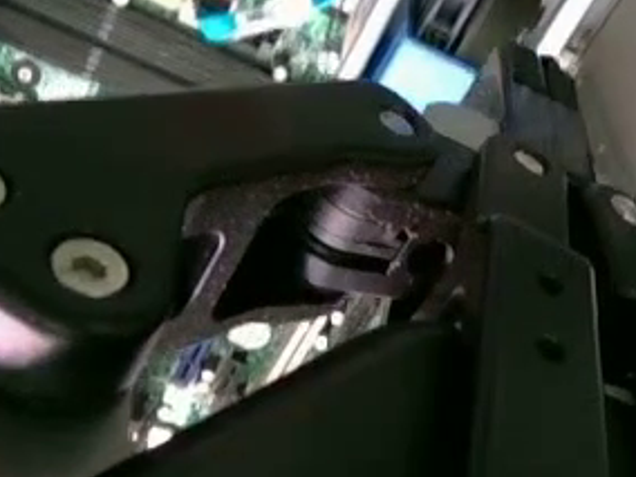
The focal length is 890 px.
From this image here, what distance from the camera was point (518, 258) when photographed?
0.094 metres

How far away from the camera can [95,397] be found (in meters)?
0.077

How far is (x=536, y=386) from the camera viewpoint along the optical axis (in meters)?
0.078

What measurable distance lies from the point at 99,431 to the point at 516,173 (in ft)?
0.206

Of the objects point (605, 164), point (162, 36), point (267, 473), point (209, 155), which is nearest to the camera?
point (267, 473)

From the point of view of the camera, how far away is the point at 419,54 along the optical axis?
20.4 cm

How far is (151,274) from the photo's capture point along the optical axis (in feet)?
0.256

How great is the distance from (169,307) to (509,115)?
0.076m

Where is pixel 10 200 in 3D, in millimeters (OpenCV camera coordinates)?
(-25, -3, 79)

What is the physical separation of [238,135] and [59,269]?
3.0 centimetres

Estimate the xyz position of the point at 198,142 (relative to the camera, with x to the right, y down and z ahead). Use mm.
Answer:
(-12, -10, 95)

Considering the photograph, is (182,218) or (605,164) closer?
(182,218)

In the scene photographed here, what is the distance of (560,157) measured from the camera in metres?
0.131

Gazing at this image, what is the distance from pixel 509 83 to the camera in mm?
142

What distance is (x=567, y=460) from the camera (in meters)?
0.072

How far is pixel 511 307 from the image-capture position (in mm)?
86

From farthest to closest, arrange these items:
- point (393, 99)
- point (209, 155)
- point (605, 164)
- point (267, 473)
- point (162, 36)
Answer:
point (162, 36)
point (605, 164)
point (393, 99)
point (209, 155)
point (267, 473)

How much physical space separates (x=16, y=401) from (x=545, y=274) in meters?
0.051

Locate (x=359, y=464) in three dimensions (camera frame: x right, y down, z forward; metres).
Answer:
(0.004, 0.018, 0.075)

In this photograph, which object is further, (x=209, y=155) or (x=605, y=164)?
(x=605, y=164)

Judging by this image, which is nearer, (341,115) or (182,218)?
(182,218)

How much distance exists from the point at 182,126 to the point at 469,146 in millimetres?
46

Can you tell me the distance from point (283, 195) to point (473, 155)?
0.034 metres
